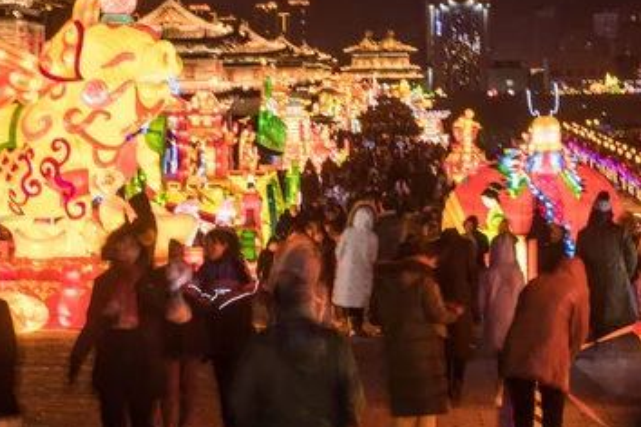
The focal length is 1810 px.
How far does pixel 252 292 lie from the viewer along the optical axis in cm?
1308

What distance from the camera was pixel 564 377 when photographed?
10923 millimetres

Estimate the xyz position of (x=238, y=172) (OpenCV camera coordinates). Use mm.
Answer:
(-1607, -794, 35301)

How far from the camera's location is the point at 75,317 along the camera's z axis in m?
21.0

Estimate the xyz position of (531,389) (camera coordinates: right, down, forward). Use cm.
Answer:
(128, 107, 1108)

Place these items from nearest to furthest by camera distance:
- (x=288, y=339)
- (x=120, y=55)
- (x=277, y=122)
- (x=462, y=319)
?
(x=288, y=339) < (x=462, y=319) < (x=120, y=55) < (x=277, y=122)

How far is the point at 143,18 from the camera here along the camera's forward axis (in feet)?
250

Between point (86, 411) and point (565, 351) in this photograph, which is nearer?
point (565, 351)

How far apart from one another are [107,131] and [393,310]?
996 cm

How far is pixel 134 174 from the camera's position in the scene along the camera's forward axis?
21.9 m

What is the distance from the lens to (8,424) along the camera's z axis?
9219 mm

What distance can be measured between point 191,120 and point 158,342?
22396mm

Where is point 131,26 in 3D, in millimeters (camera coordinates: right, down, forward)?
(-2190, -2169, 20870)

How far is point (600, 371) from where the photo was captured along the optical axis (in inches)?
647

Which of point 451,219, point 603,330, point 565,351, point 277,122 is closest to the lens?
point 565,351

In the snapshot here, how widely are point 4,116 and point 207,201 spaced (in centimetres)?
798

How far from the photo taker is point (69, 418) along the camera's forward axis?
45.5ft

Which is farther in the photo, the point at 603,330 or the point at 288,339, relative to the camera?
the point at 603,330

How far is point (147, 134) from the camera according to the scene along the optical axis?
2269 cm

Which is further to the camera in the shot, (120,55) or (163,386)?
(120,55)

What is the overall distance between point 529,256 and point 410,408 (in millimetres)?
8628

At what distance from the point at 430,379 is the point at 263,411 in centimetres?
372

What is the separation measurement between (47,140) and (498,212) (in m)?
6.55
